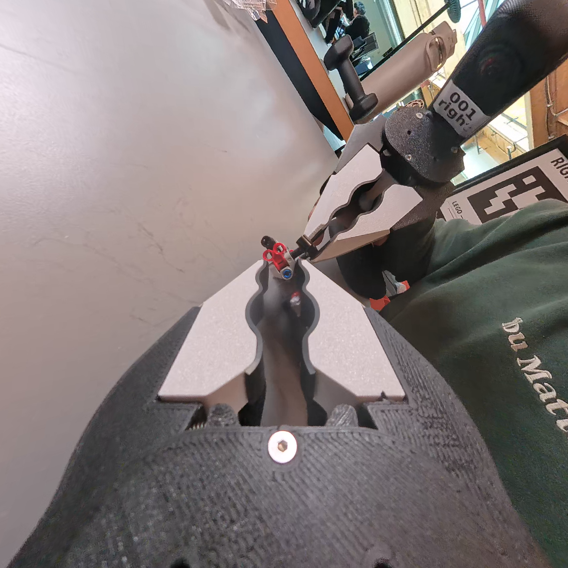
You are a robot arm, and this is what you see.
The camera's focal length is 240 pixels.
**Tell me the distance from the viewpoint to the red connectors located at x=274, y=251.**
15 cm, roughly.

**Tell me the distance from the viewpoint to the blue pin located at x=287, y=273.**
15 cm, roughly.

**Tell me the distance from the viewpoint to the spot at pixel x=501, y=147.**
476 cm, roughly.

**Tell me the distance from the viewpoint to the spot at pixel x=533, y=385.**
19 cm, roughly.

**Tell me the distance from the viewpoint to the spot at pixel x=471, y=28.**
407 cm, roughly.

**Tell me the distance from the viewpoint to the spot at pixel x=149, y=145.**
15 cm, roughly.

